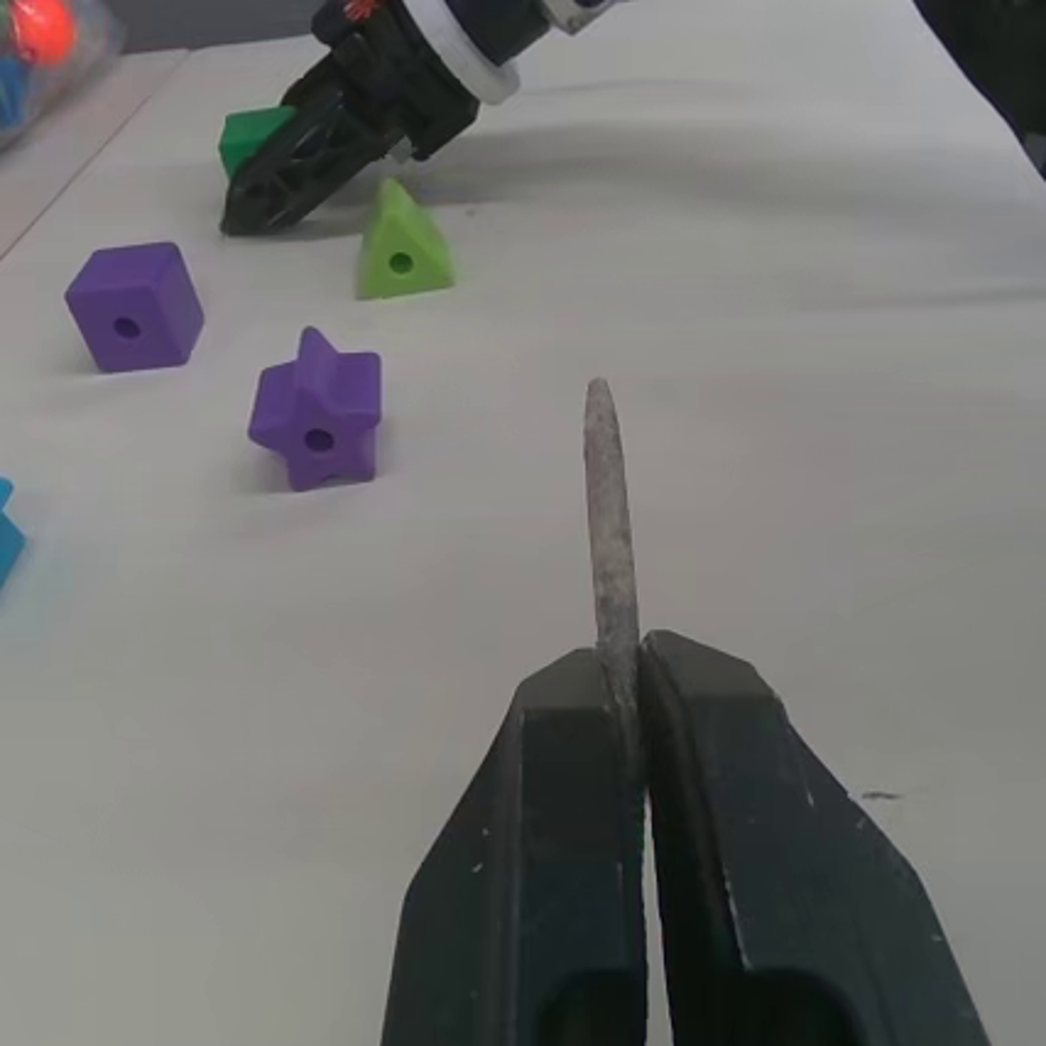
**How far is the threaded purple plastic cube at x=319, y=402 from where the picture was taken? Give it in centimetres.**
23.8cm

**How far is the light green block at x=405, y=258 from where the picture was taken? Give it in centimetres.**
32.0cm

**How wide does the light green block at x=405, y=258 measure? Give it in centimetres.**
2.6cm

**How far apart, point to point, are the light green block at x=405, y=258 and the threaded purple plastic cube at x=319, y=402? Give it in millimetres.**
105mm

